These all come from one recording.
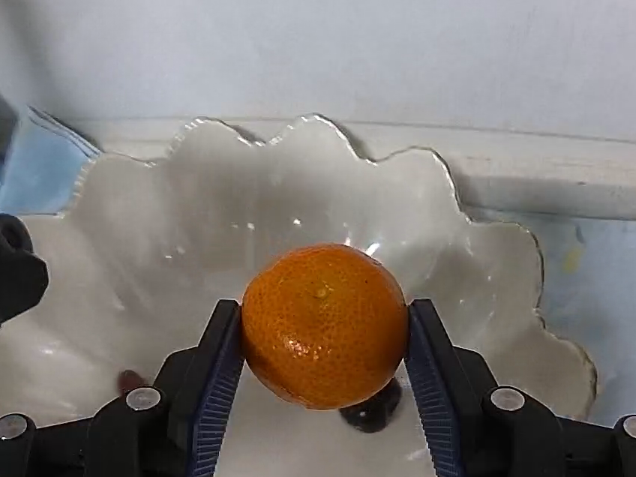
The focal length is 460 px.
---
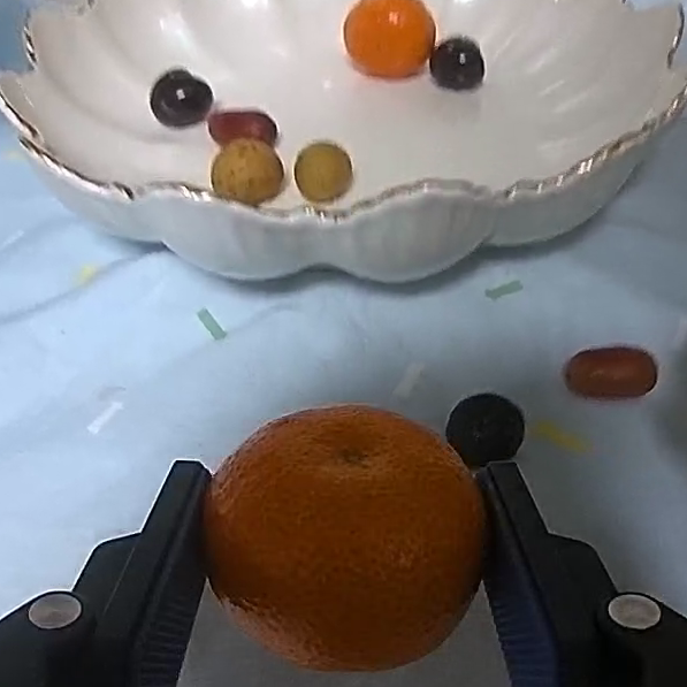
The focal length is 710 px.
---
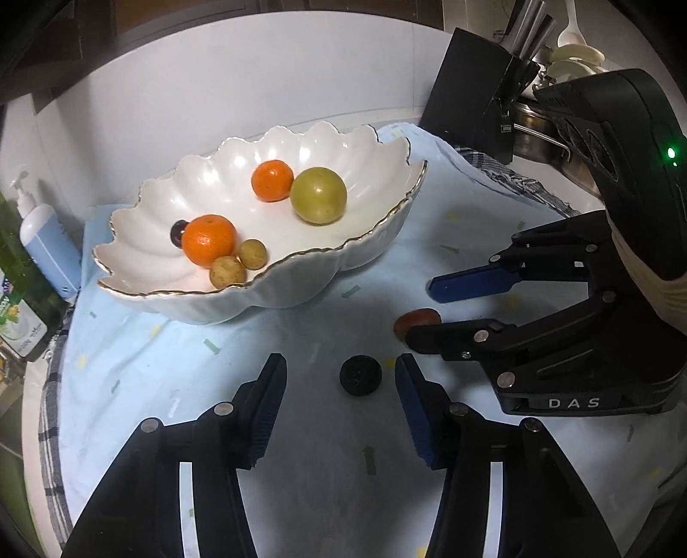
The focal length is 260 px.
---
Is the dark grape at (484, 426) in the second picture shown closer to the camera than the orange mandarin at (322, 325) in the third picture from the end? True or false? false
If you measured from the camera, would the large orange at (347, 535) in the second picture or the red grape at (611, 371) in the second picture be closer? the large orange
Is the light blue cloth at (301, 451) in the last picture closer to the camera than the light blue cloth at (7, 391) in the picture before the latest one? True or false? true
